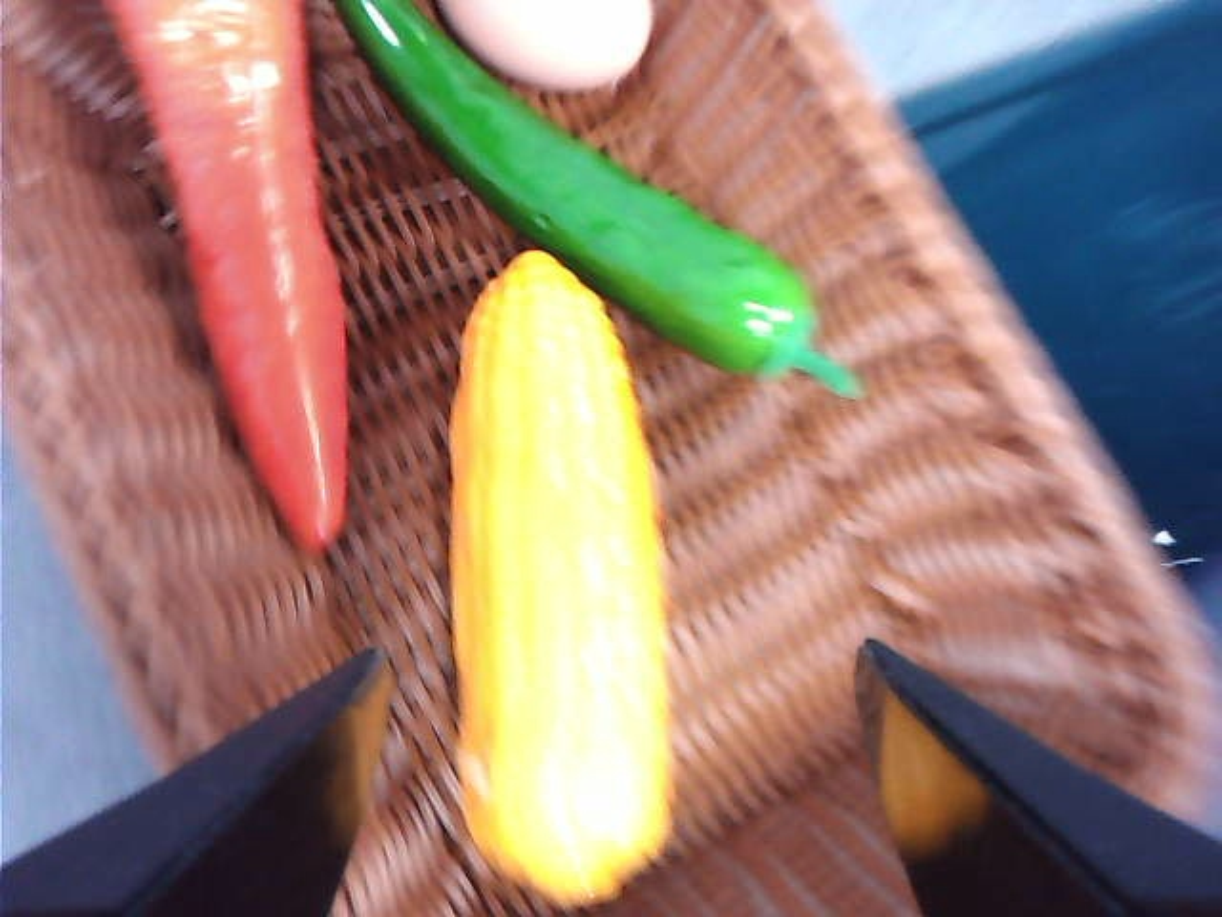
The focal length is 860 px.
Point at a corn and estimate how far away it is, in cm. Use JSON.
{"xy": [556, 595], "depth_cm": 18.0}
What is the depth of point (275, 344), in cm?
20.1
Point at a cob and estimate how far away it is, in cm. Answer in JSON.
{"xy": [611, 767], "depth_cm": 17.3}
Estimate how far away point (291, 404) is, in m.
0.20
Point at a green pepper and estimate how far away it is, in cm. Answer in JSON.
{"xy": [594, 213], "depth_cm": 22.5}
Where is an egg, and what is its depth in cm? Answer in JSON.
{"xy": [550, 29], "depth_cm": 22.8}
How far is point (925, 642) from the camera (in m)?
0.23
